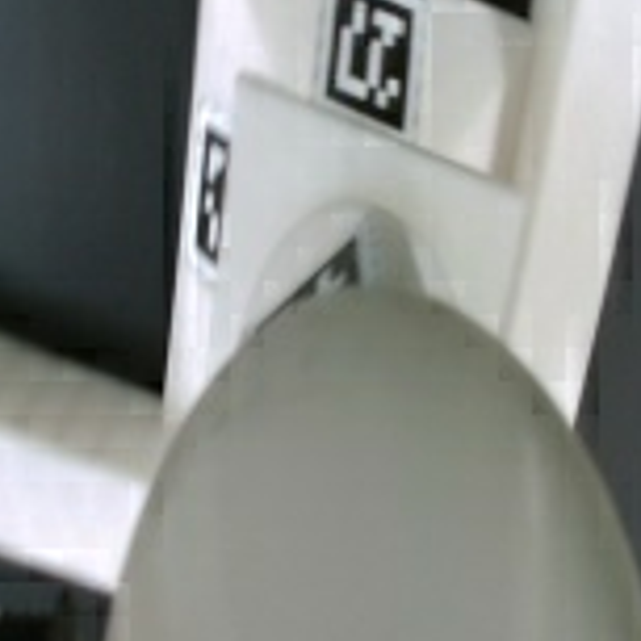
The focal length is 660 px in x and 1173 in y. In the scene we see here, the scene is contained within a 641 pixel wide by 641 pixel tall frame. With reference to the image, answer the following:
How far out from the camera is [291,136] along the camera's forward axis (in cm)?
12.4

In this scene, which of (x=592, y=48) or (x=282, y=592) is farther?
(x=592, y=48)

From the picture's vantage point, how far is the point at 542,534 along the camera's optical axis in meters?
0.064

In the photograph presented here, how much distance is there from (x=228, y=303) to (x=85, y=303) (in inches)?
3.32

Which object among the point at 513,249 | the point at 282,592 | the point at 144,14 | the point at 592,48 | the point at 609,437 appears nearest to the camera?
the point at 282,592

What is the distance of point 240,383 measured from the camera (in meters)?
0.069

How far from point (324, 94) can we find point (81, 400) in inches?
3.47

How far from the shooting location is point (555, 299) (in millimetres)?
165

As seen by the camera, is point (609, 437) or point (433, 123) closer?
point (433, 123)

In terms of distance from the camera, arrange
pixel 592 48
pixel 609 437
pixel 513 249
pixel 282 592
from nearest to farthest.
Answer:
pixel 282 592 → pixel 513 249 → pixel 592 48 → pixel 609 437

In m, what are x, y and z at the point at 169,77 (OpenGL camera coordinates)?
(-0.042, 0.038, -0.185)

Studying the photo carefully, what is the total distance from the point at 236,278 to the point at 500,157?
81mm

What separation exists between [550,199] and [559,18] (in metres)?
0.025

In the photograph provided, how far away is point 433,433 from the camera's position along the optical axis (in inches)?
2.55

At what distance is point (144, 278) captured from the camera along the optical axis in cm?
19.6

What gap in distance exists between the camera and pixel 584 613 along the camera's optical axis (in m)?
0.064

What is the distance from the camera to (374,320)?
0.231ft

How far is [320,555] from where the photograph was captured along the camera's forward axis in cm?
6.1

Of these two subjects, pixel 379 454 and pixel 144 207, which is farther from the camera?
pixel 144 207

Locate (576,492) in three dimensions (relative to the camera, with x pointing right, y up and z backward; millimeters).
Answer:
(26, -10, -67)

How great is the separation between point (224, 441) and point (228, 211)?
6.4 cm

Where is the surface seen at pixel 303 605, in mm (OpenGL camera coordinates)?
(-2, -15, -60)
